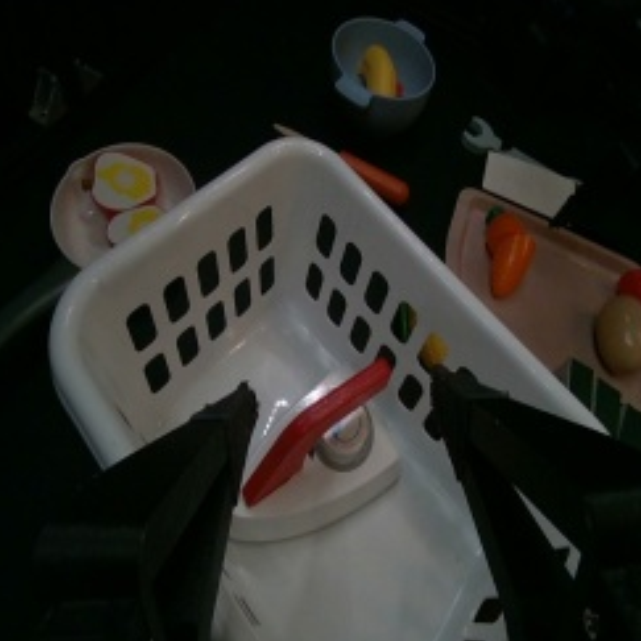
For the blue bowl at x=412, y=64 and the egg at x=120, y=191, how much farther from the camera is the first?
[a] 13.1 cm [b] 7.5 cm [c] 4.3 cm [d] 22.8 cm
Answer: a
For point x=104, y=172 and point x=328, y=571, how much farther from the camera is the first?
[a] 9.3 cm [b] 5.4 cm [c] 16.1 cm
Answer: a
For point x=481, y=143 and the small white plate at x=309, y=486, how much farther from the camera is the first?
[a] 12.2 cm [b] 22.9 cm [c] 6.5 cm
Answer: b
For point x=170, y=127 and point x=48, y=478, how much farther from the camera is the first?
[a] 4.3 cm [b] 15.9 cm [c] 2.2 cm [d] 8.3 cm
Answer: b
What's the distance to point x=357, y=125 from the camera position?
[a] 86.6 cm [b] 46.7 cm
Answer: b
How far does the camera sit from point x=426, y=634?
[a] 42.8 cm [b] 68.3 cm [c] 26.8 cm [d] 109.2 cm
Answer: c
